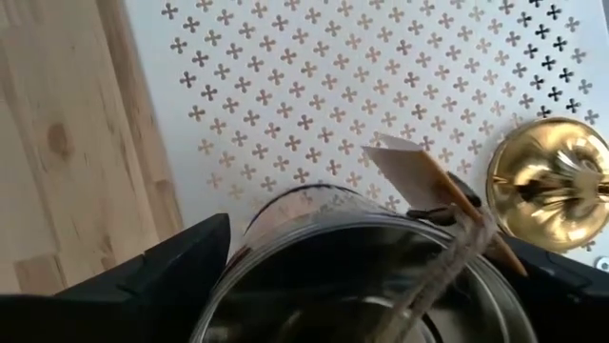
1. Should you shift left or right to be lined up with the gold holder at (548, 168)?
right
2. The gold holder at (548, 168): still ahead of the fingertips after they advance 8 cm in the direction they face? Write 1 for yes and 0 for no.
0
